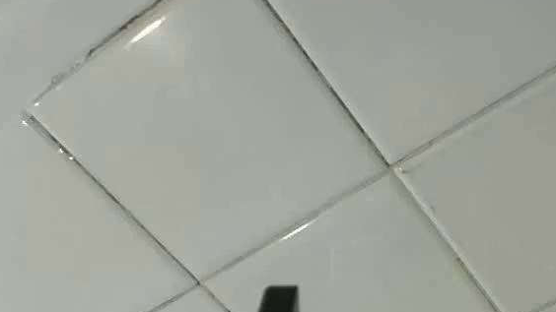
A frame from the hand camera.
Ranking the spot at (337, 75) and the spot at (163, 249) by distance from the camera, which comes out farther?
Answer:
the spot at (163, 249)
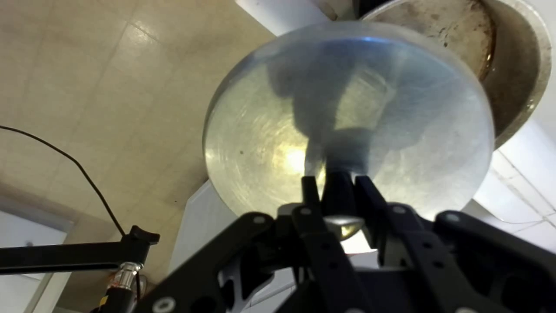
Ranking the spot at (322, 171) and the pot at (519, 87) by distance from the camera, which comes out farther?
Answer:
the pot at (519, 87)
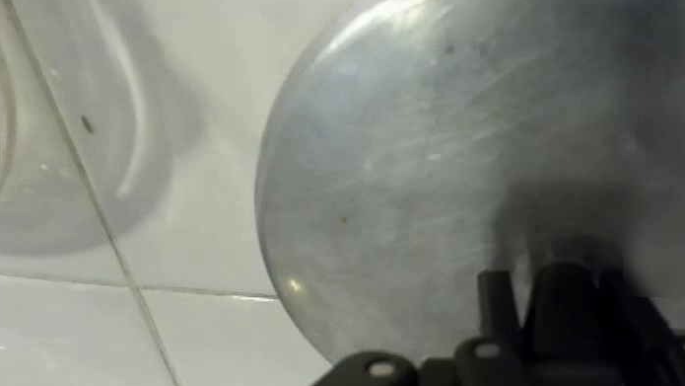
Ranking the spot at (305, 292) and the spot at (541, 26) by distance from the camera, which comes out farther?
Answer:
the spot at (305, 292)
